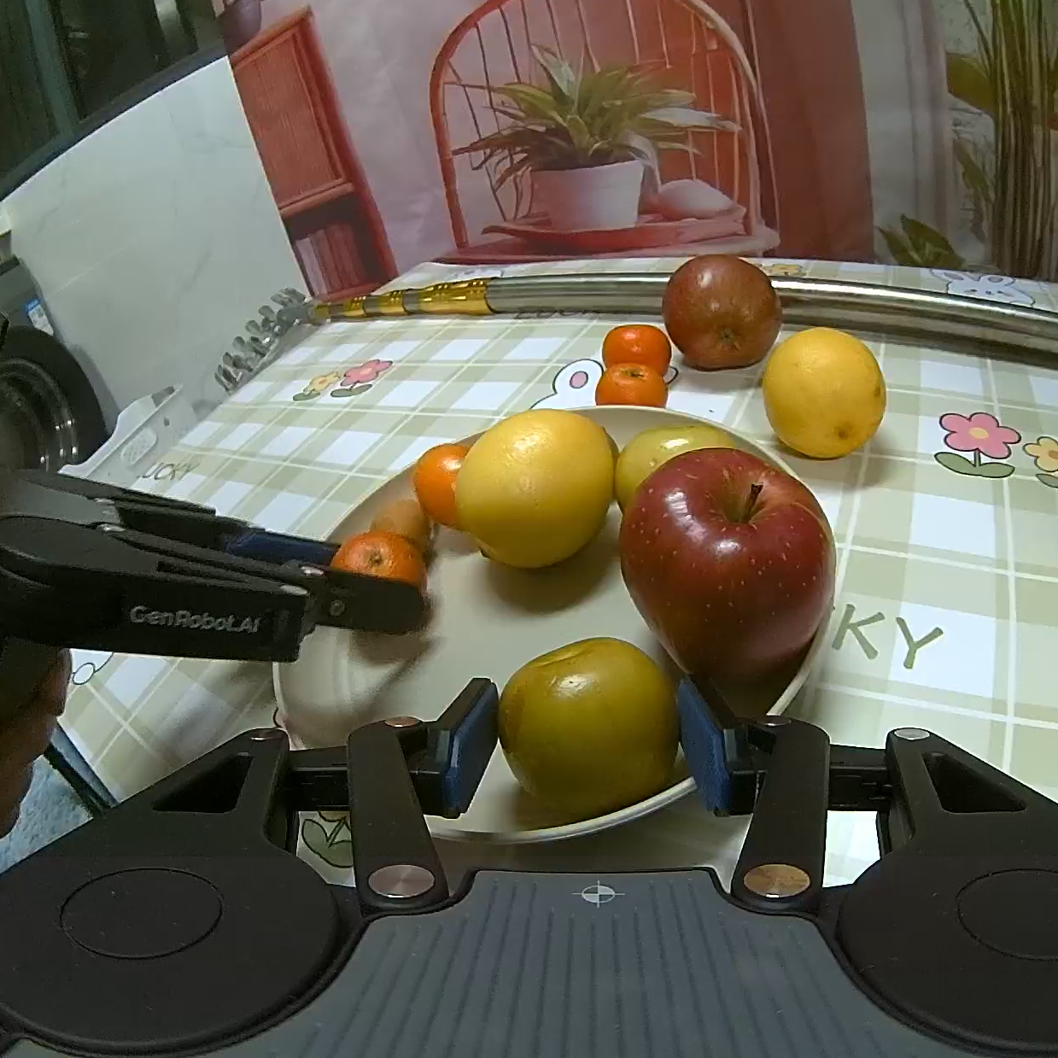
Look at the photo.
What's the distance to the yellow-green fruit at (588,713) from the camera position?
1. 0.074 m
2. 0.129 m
2
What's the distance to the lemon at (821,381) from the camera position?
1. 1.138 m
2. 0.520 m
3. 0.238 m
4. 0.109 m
3
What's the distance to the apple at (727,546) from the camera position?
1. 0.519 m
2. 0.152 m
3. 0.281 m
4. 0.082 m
2
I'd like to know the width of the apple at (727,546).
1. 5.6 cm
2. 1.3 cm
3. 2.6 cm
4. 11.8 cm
1
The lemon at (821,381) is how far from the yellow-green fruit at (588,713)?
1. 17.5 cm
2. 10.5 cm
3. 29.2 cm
1
